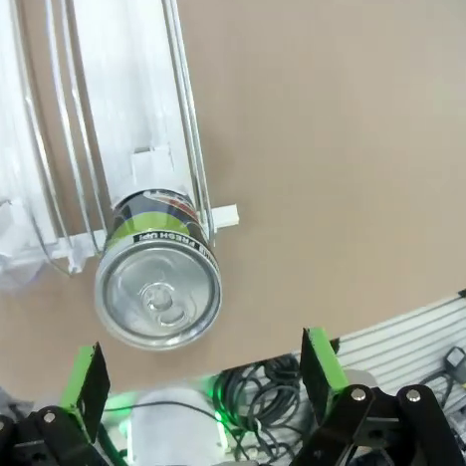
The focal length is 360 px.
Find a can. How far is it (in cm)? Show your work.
Pixel: (157, 287)
Edges: (98, 269), (218, 269)
Size in pixels = 218 - 98 = 120 px
True size ≈ 5.0 cm
Distance = focal length · true size / size in pixels = 360 · 5.0 / 120 = 15.0 cm
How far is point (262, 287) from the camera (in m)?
0.33
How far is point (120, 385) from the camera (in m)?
0.35
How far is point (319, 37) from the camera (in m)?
0.25
